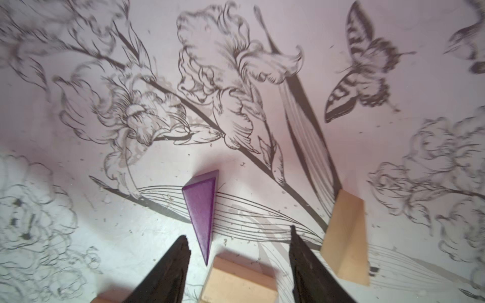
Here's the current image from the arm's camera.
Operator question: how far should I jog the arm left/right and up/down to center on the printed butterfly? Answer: 4.6 inches right and 3.5 inches up to line up with the printed butterfly.
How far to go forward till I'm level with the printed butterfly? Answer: Roughly 4.2 inches.
